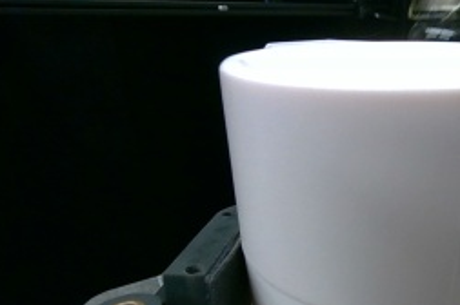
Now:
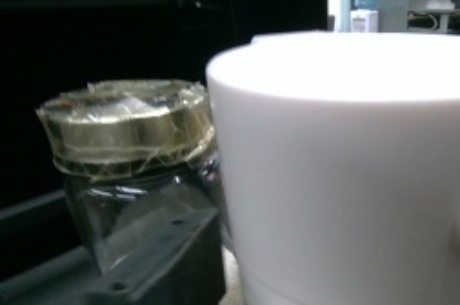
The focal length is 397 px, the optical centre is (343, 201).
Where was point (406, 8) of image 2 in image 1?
out of view
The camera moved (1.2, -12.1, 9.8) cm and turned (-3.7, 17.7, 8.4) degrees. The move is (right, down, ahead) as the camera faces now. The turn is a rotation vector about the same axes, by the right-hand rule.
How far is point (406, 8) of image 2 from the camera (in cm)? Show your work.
Same point in image 1: out of view, so can't triangulate
Depth ~ 499.9 cm
